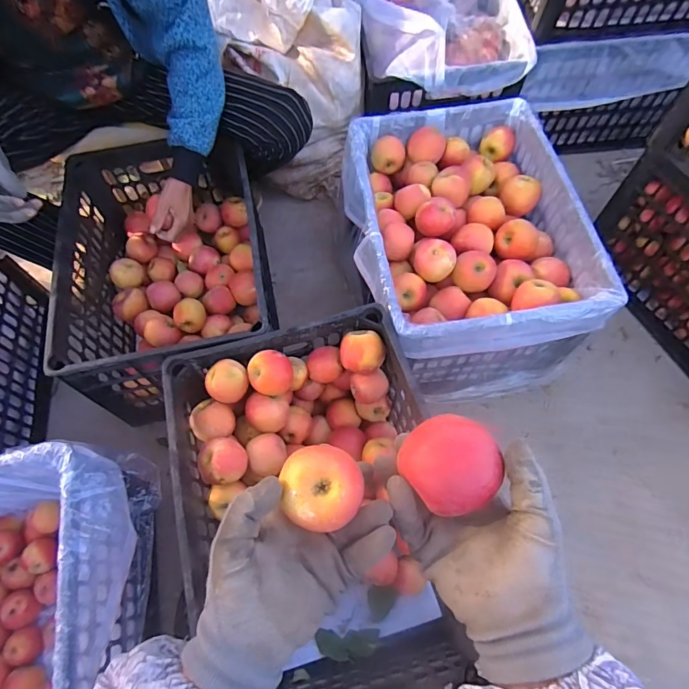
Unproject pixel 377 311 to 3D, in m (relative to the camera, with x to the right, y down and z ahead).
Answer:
(0.047, -0.047, 0.646)

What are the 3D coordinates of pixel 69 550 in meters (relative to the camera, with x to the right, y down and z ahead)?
(-0.342, 0.256, 0.481)

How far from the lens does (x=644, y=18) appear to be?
0.96 m

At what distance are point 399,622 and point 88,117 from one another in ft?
3.81

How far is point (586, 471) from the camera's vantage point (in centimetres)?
78.7

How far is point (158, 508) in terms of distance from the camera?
0.60m

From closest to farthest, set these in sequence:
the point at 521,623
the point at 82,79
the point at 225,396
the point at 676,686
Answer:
the point at 521,623
the point at 225,396
the point at 676,686
the point at 82,79

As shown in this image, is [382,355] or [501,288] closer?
[382,355]

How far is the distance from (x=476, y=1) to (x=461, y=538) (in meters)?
1.26

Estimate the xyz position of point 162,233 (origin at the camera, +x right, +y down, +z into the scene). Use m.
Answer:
(-0.359, -0.214, 0.812)

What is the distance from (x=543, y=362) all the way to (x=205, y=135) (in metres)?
0.76

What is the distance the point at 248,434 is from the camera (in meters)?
0.64

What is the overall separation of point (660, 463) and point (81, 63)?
1.29 m

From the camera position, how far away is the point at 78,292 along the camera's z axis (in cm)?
73.5

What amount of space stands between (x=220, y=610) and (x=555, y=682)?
20.0 cm

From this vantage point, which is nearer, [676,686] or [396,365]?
[396,365]

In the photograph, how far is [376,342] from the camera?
63.9 centimetres

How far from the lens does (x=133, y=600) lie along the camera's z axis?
603mm

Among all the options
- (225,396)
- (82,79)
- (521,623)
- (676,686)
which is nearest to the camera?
(521,623)

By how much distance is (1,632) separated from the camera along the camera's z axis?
60.7 centimetres

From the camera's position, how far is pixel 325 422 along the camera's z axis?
2.361ft

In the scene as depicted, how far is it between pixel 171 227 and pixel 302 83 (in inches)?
17.44

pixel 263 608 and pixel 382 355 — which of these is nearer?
pixel 263 608
